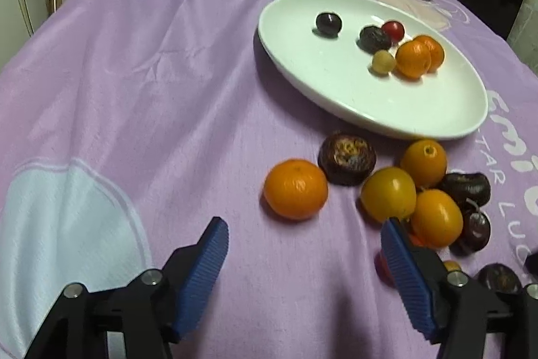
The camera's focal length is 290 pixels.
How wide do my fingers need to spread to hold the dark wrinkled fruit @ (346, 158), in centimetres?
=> 3.9 cm
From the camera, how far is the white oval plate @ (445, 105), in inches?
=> 11.1 in
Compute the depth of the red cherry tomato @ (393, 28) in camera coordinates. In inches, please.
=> 12.6 in
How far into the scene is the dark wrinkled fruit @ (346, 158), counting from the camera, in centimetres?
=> 19.0 cm
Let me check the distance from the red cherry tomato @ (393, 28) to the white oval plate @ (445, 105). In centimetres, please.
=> 11.5 cm
